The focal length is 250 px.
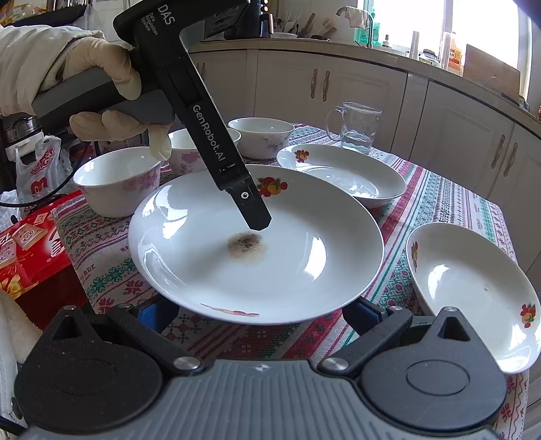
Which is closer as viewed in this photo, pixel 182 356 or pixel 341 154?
pixel 182 356

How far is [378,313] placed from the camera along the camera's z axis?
9.3 cm

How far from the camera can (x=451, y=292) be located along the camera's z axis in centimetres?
18.4

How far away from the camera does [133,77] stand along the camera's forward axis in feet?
0.412

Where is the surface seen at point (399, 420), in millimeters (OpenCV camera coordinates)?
(28, 38, 35)

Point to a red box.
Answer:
(26, 250)

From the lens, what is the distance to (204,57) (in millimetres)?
1250

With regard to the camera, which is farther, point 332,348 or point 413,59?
point 413,59

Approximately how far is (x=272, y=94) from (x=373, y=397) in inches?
51.63

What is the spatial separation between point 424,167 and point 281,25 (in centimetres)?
128.0

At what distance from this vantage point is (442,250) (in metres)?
0.217

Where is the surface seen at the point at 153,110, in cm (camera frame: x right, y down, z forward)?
(-7.9, -8.9, 15.4)

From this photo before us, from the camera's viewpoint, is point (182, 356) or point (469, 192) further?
point (469, 192)

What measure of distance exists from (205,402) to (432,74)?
1.027 m

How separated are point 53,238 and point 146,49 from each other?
1.572 ft

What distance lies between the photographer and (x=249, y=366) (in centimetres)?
5.7

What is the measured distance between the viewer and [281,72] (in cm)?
103.2

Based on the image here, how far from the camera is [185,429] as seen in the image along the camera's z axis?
36 mm
